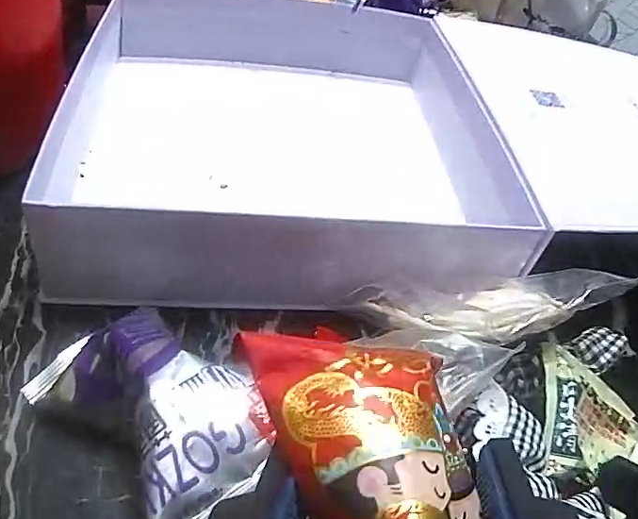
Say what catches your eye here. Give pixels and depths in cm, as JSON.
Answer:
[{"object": "open lavender box", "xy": [286, 238], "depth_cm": 22.7}]

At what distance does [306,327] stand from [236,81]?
202mm

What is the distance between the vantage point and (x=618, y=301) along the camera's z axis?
1.017 ft

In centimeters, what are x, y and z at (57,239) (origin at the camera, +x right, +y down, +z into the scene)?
(-10.4, -0.9, 21.3)

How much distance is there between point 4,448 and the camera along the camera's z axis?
0.627ft

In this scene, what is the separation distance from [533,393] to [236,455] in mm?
126

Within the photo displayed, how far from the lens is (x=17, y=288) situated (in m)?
0.242

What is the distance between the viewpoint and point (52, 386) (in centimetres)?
20.1

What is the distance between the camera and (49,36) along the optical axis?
0.873ft

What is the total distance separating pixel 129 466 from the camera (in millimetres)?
199

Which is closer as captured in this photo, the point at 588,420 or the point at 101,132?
the point at 588,420

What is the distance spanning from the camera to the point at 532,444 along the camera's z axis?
19.5 centimetres

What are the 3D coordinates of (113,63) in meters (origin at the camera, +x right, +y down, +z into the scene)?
(-0.143, -0.134, 0.364)

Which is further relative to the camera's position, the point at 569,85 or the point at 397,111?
the point at 397,111

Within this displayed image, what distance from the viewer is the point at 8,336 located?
0.224 m

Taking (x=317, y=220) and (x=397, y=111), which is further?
(x=397, y=111)

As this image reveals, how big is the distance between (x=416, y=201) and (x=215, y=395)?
20.0 centimetres

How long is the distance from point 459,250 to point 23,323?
0.637ft
